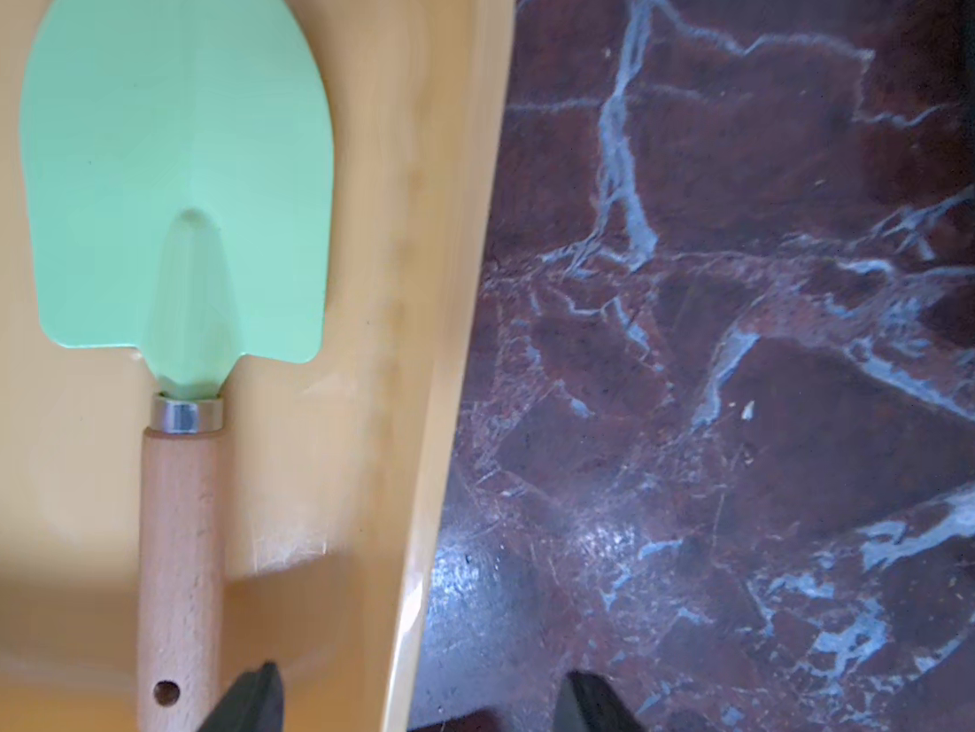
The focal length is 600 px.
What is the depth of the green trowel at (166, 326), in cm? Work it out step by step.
Real size ~ 7.3 cm
Opposite edges: (52, 340), (323, 309)
Apparent size = sqrt((323 - 52)**2 + (340 - 309)**2) = 273 px
Depth = focal length * real size / apparent size = 600 * 7.3 / 273 = 16.0 cm
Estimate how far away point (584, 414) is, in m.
0.18
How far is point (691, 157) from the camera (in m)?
0.16
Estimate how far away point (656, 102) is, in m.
0.15
